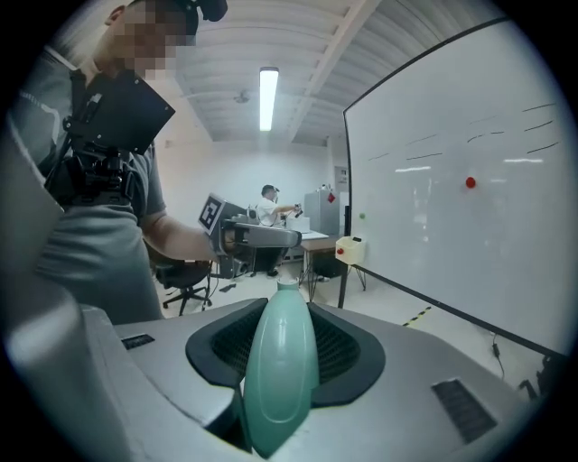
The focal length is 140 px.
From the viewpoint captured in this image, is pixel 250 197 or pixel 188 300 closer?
pixel 188 300

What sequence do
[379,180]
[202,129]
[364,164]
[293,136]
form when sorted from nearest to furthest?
[379,180] < [364,164] < [202,129] < [293,136]

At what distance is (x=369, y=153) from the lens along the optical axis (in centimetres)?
57.7

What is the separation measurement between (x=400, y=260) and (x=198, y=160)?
13.161 ft

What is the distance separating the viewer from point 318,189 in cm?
286.1

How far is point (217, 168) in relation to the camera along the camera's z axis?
2975mm

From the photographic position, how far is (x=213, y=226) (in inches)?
7.98

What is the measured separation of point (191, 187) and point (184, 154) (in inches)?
36.38

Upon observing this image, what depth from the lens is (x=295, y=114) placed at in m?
2.367

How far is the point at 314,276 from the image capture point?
249.0 centimetres

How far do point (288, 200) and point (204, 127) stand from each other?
2.550 m

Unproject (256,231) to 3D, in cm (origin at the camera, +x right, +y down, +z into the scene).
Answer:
(-4.0, 0.5, 19.2)

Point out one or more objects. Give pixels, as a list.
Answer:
- green dustpan [282,371]

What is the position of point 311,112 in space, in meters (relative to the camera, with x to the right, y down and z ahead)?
(0.551, -2.422, 2.330)

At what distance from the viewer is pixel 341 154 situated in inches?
130.61

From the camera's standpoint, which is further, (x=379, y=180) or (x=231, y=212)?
(x=379, y=180)

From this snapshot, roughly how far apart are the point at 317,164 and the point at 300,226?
1990mm

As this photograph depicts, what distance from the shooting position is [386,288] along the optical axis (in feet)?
6.043
